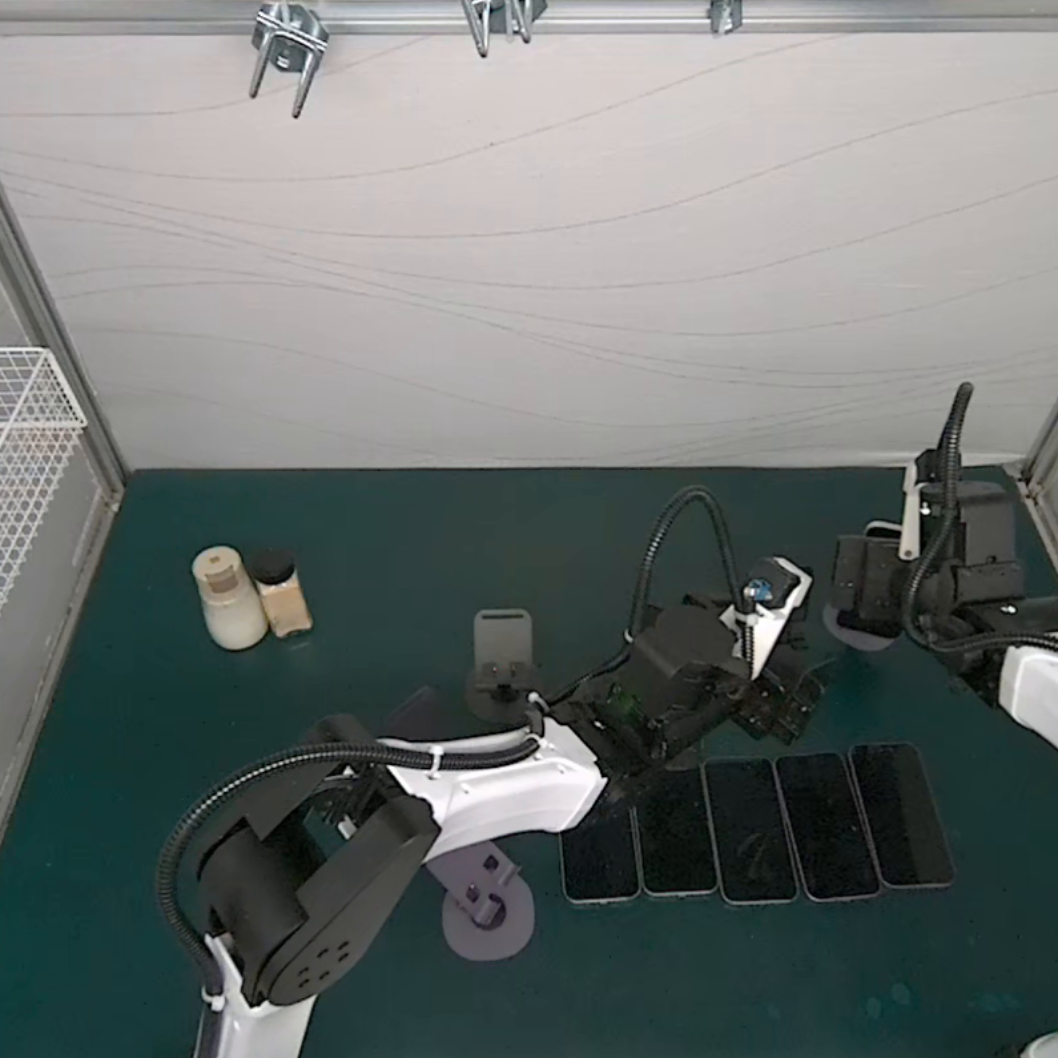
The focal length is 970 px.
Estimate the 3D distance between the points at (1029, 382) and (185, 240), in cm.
98.5
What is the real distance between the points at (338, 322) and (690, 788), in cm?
63.2
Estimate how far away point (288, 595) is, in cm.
103.3
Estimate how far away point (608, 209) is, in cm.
99.2
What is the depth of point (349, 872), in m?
0.489
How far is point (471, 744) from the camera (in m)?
0.592
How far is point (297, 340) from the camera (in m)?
1.109
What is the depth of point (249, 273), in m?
1.060
